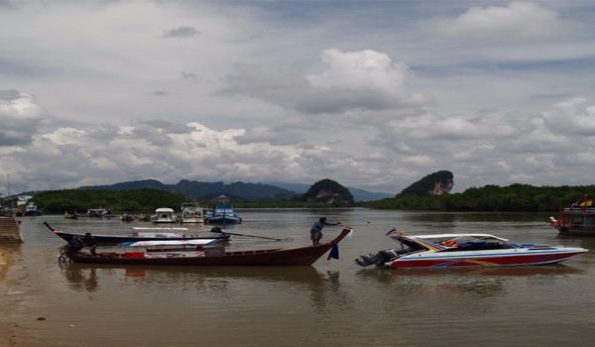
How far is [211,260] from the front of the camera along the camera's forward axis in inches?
918

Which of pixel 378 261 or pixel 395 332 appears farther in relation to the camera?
pixel 378 261

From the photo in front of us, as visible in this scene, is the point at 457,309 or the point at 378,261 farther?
the point at 378,261

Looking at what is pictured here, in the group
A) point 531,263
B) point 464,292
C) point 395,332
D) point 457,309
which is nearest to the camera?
point 395,332

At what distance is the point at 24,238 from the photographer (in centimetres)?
4431

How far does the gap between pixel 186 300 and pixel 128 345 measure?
5130 millimetres

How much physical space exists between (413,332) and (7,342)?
9.52 meters

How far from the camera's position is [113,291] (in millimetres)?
18031

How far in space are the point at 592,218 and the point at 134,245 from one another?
35425 mm

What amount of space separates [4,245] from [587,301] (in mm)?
36699

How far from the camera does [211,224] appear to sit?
7131 cm

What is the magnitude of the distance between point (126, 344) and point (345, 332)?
5.27 m

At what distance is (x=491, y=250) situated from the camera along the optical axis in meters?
22.5

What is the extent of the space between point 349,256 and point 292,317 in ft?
50.3

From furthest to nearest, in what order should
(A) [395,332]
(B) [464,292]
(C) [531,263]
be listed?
1. (C) [531,263]
2. (B) [464,292]
3. (A) [395,332]

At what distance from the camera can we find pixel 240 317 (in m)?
13.8

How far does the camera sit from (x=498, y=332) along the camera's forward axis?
1221cm

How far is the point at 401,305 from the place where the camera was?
50.0 feet

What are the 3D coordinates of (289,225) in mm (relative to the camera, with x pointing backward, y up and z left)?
(-71250, -7640, 1237)

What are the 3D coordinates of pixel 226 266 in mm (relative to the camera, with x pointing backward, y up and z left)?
(-23641, -4515, 3452)

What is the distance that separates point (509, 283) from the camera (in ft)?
62.6

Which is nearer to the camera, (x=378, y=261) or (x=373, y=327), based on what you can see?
(x=373, y=327)

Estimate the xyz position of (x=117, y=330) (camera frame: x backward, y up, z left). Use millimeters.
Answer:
(-12406, -4016, 4599)
